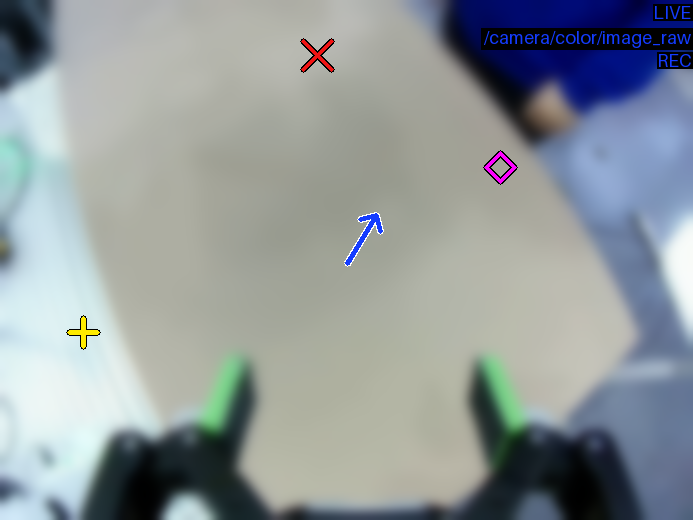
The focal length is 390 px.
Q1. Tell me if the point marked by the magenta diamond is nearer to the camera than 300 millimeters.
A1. No.

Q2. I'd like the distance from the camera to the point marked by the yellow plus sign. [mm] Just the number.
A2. 529

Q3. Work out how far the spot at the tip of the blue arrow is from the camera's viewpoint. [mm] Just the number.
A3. 465

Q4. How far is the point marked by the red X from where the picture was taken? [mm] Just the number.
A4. 525

